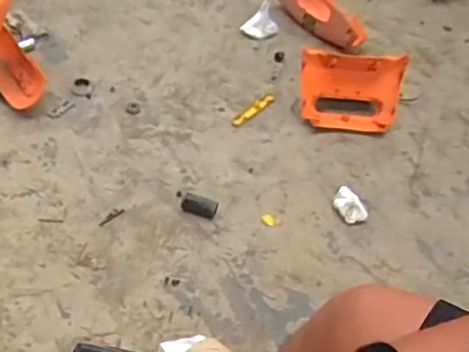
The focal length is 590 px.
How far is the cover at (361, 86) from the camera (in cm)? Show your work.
Edge pixels: (299, 90), (402, 90)
Actual size ≈ 24.1 cm
Size in pixels = 402 - 299 = 103 px
Distance = focal length * actual size / size in pixels = 590 * 24.1 / 103 = 138.0 cm
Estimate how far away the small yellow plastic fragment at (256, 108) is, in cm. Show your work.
Edge pixels: (233, 126), (273, 95)
Actual size ≈ 12.3 cm
Size in pixels = sqrt((273 - 233)^2 + (126 - 95)^2) = 51 px
Distance = focal length * actual size / size in pixels = 590 * 12.3 / 51 = 142.3 cm
